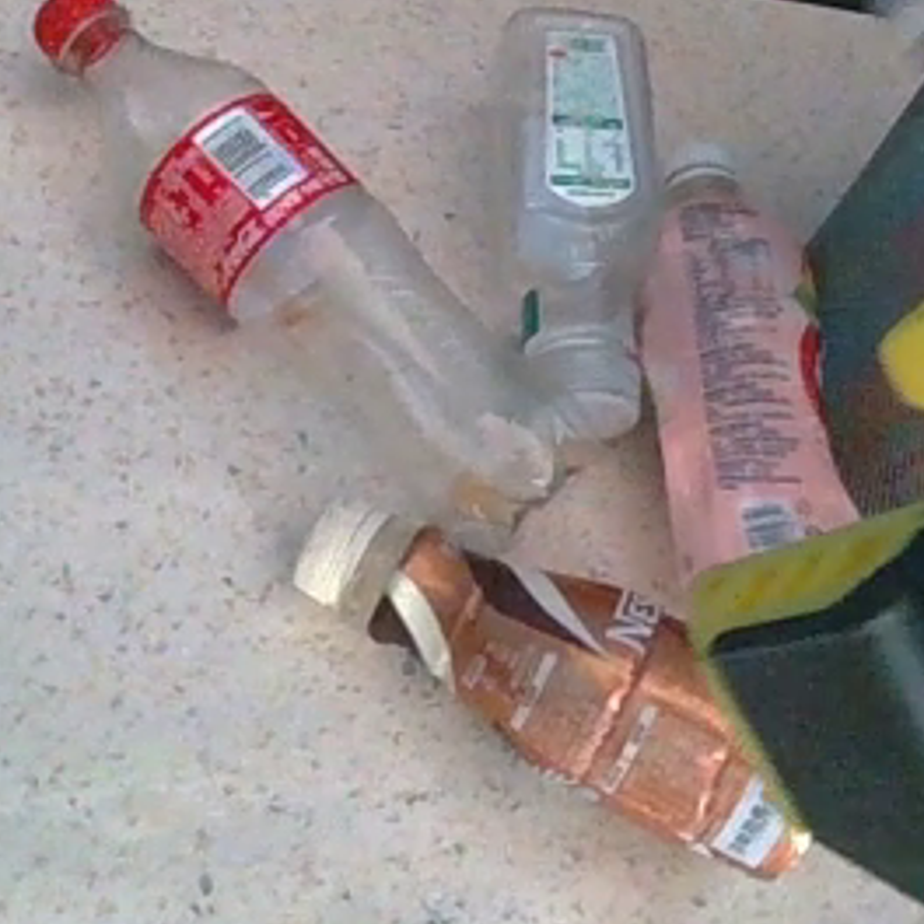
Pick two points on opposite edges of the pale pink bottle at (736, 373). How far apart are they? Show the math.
Real size ≈ 5.7 cm
Opposite edges: (652, 393), (812, 356)
Apparent size = √((812 − 652)² + (393 − 356)²) = 164 px
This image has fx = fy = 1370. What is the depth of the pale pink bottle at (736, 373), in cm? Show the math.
Depth = focal length × real size / apparent size = 1370 × 5.7 / 164 = 47.6 cm
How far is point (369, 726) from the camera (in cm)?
39.9
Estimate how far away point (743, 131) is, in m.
0.63
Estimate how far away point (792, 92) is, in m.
0.66
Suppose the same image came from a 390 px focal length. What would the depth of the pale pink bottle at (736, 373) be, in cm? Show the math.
Depth = focal length × real size / apparent size = 390 × 5.7 / 164 = 13.6 cm
